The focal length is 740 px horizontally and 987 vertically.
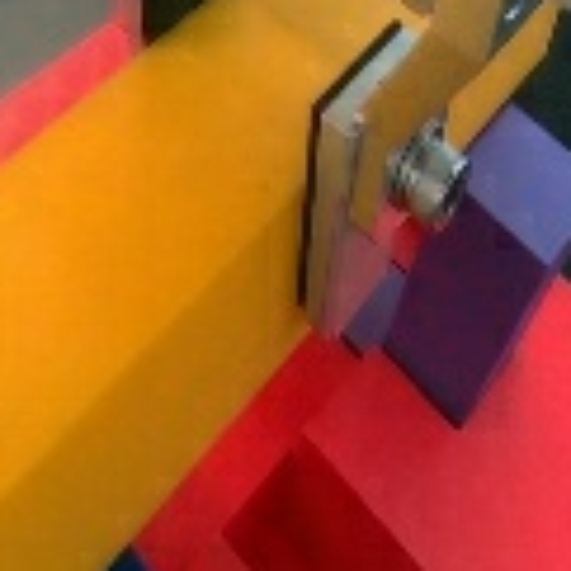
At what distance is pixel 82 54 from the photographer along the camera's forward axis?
264mm

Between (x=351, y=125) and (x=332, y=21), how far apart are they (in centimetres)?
3.8

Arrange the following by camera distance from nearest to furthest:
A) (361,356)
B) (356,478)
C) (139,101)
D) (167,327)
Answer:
1. (167,327)
2. (139,101)
3. (356,478)
4. (361,356)

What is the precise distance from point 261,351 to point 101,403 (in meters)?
0.04

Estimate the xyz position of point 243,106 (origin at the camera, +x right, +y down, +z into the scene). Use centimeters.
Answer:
(-0.7, -2.3, 12.7)

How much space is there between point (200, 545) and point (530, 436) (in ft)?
0.33

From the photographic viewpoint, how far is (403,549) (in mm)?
197

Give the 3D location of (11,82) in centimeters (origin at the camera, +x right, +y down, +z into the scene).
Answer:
(-12.4, -6.9, 32.9)

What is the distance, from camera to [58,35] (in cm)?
34.8

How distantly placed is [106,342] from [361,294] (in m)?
0.05

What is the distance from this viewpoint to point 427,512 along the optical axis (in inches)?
7.97

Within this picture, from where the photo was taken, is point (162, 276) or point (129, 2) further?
point (129, 2)

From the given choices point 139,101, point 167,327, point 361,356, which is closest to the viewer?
point 167,327

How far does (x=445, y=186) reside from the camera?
112 mm

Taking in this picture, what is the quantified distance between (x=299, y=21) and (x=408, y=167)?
39 millimetres

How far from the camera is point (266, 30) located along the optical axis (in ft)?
0.45

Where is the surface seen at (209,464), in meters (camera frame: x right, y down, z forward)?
(-0.022, 0.039, 0.209)

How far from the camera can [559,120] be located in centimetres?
31.1

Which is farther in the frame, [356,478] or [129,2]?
[356,478]

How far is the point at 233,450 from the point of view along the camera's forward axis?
212 millimetres

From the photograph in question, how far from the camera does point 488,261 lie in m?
0.19

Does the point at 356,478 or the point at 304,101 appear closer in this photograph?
the point at 304,101

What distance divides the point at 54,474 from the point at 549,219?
0.13 metres
